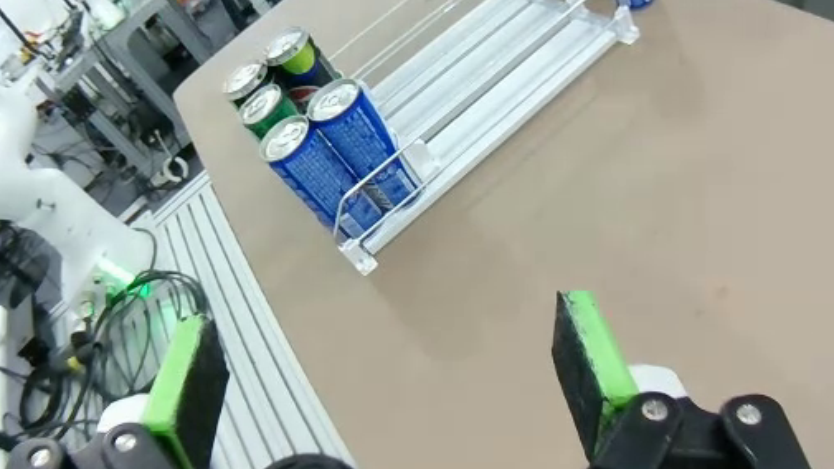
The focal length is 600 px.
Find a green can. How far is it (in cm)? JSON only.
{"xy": [270, 104], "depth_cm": 55.7}
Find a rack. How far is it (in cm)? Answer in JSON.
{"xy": [456, 80], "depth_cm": 68.0}
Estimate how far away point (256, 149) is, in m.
0.79
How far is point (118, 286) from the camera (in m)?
0.92
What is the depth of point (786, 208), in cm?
39.9
